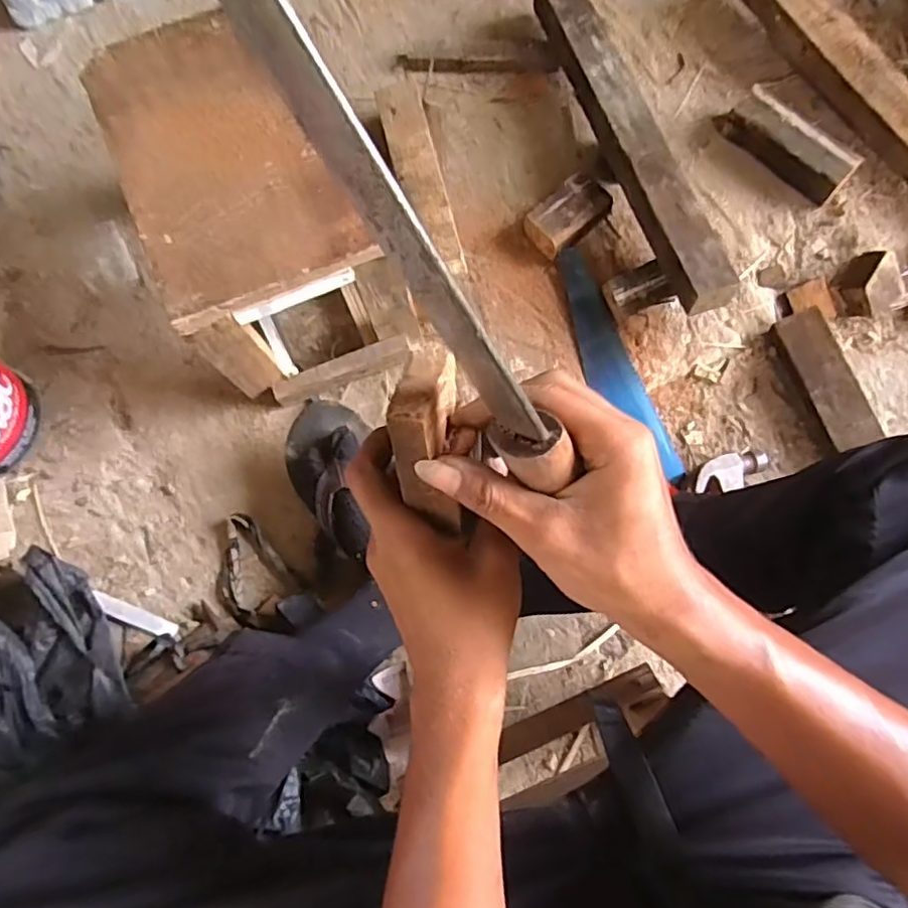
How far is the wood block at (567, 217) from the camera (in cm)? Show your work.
Endpoints: (532, 244), (604, 185)
Real size ≈ 12.0 cm
Apparent size = √((604 - 532)² + (244 - 185)²) = 93 px
Focal length ≈ 640 px
Depth = focal length × real size / apparent size = 640 × 12.0 / 93 = 82.6 cm
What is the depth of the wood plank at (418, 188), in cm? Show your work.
Endpoints: (402, 79), (454, 275)
Real size ≈ 24.8 cm
Apparent size = √((454 - 402)² + (275 - 79)²) = 203 px
Depth = focal length × real size / apparent size = 640 × 24.8 / 203 = 78.2 cm
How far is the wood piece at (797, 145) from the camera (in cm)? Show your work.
Endpoints: (730, 110), (838, 190)
Real size ≈ 18.0 cm
Apparent size = √((838 - 730)² + (190 - 110)²) = 134 px
Depth = focal length × real size / apparent size = 640 × 18.0 / 134 = 86.0 cm
